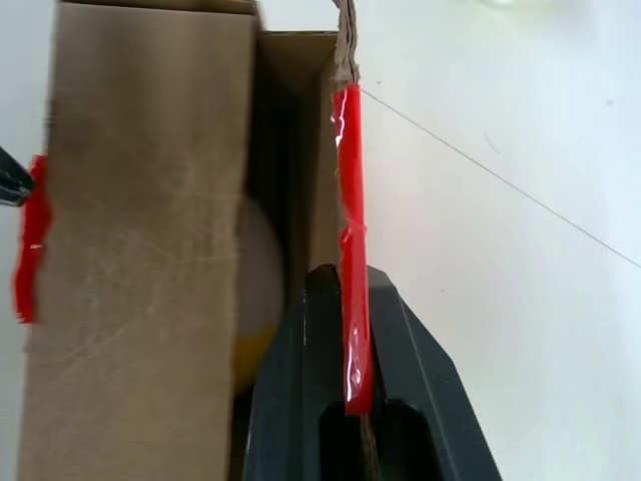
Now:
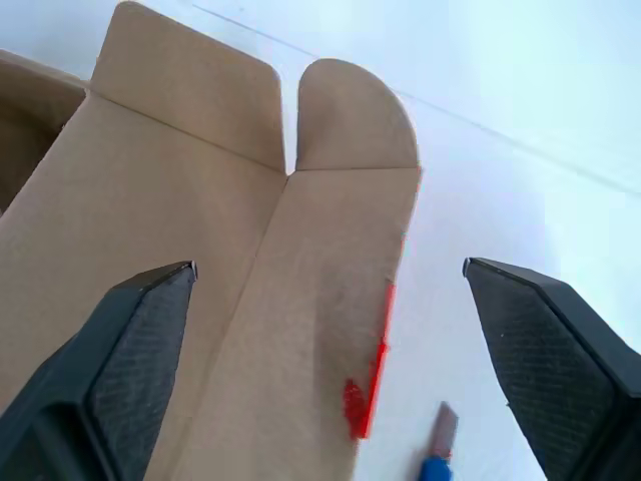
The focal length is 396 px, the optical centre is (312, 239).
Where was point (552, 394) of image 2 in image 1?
on the gripper
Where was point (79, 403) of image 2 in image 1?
on the gripper
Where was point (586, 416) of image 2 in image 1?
on the gripper
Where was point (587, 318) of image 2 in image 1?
on the gripper
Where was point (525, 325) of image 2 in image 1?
on the gripper
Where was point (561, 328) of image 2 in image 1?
on the gripper
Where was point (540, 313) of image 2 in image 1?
on the gripper
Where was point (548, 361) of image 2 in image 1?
on the gripper
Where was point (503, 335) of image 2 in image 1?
on the gripper
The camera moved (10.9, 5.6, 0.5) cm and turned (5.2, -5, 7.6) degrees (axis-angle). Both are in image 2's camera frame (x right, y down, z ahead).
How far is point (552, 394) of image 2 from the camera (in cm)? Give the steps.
Match in image 1: it moves with the camera, so can't triangulate
Depth by eye: about 6.7 cm
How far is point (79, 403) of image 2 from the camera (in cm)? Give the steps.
Match in image 1: it moves with the camera, so can't triangulate
Depth by eye: about 5.2 cm
